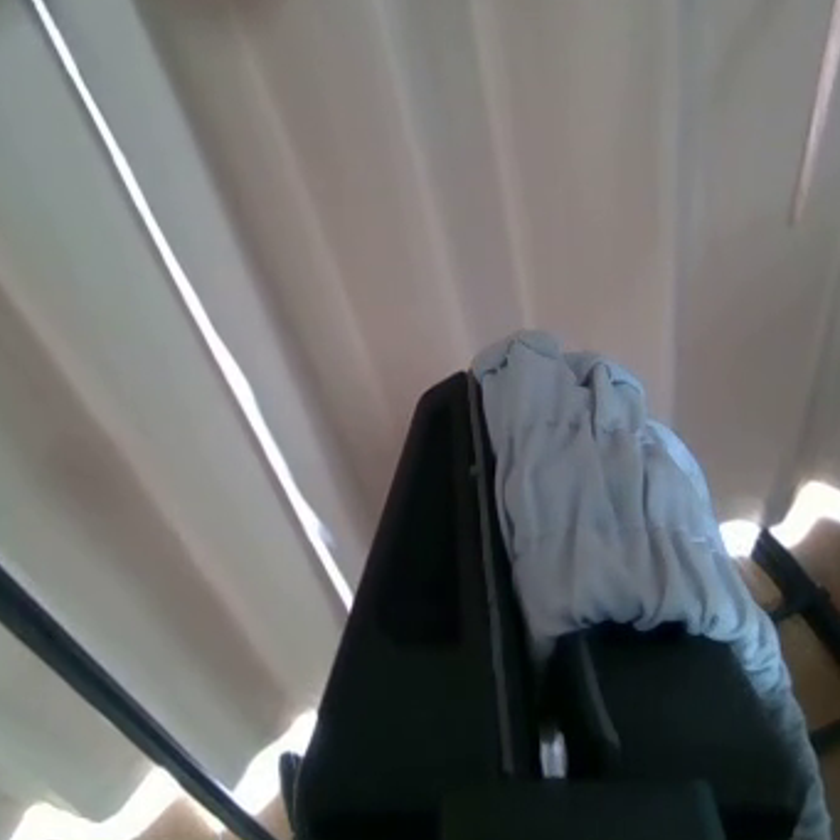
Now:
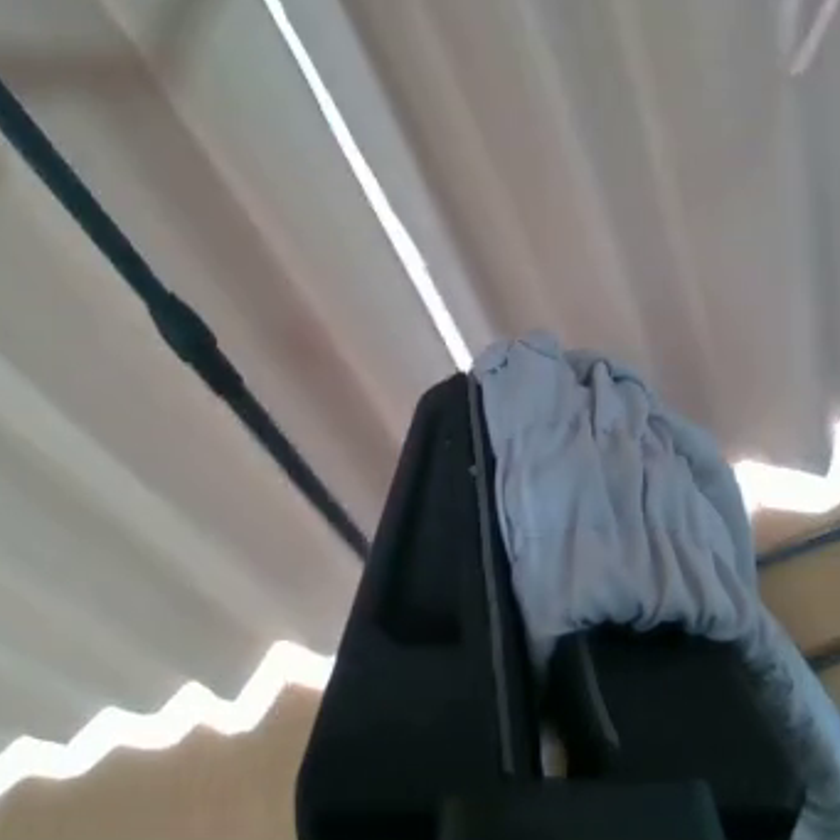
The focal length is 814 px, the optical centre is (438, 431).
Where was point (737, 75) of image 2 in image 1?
[615, 192]
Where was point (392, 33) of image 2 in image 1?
[227, 103]
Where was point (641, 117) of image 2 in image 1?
[512, 227]
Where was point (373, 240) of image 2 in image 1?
[189, 353]
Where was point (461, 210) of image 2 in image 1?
[300, 319]
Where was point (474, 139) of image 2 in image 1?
[320, 237]
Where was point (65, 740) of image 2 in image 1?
out of view
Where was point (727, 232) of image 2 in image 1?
[591, 355]
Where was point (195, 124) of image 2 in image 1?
out of view
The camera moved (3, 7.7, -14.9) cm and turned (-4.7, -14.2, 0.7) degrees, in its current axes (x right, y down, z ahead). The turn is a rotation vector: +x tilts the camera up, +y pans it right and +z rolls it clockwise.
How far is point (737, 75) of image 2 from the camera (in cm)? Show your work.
Same point in image 1: (615, 192)
Lens distortion: small
Corrected for the turn = (615, 192) rotated by (4.7, 14.2, -0.7) degrees = (849, 87)
Disparity in x = 849 - 737 = 112 px
Pixels from centre = 849 - 438 = 411 px
Depth = (focal length · move right - pixels from centre · move ahead) / disparity = (814 · 3 - 411 · (-14.9)) / 112 = (2442 - (-6123.9)) / 112 = 8565.9 / 112 = 76.5 cm
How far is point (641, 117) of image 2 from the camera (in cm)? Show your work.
Same point in image 1: (512, 227)
Lens distortion: small
Corrected for the turn = (512, 227) rotated by (4.7, 14.2, -0.7) degrees = (726, 138)
Disparity in x = 726 - 641 = 85 px
Pixels from centre = 726 - 438 = 288 px
Depth = (focal length · move right - pixels from centre · move ahead) / disparity = (814 · 3 - 288 · (-14.9)) / 85 = (2442 - (-4291.2)) / 85 = 6733.2 / 85 = 79.2 cm
